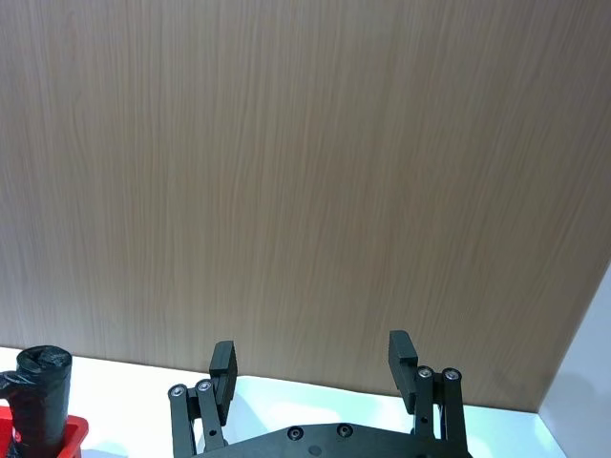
Q1. how far away is the wood-panel wall at (305, 172) from the camera in this shot
Answer in a sentence.
A1. The wood-panel wall at (305, 172) sits 44.5 centimeters from the camera.

Q2. Estimate how far from the lens the point at (489, 426) is. Answer in a sentence.
A2. The depth at the point at (489, 426) is 54.0 centimeters.

Q3. What's the distance from my viewpoint to the point at (356, 363)? Answer in a sentence.
A3. In camera coordinates, the point at (356, 363) has a depth of 55.3 centimeters.

Q4. In this picture, how far from the camera is the point at (131, 184)? Answer in a sentence.
A4. The distance between the lens and the point at (131, 184) is 46.1 centimeters.

